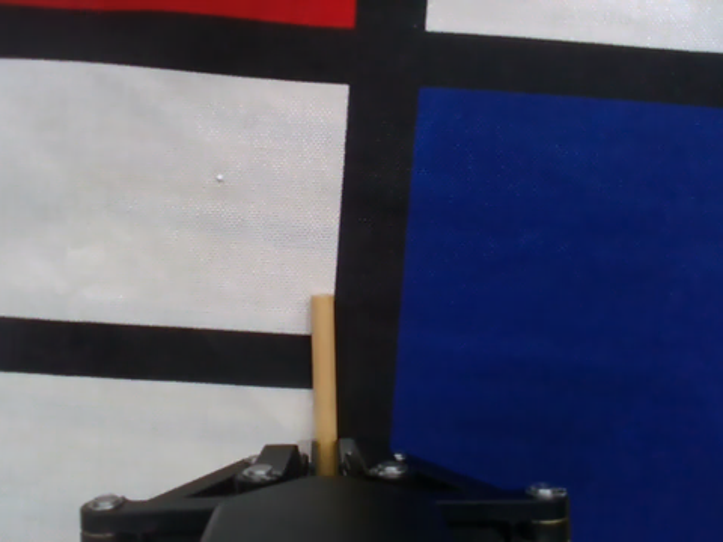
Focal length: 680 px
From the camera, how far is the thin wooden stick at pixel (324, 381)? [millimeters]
It's about 260 mm away.
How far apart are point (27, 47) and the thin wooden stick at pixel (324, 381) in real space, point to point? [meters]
Approximately 0.168 m.
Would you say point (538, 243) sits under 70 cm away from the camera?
yes
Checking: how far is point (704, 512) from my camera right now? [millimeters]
Close to 279 mm.
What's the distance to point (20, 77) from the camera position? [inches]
Looks like 9.9 in.
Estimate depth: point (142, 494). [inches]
Depth: 10.4 in.
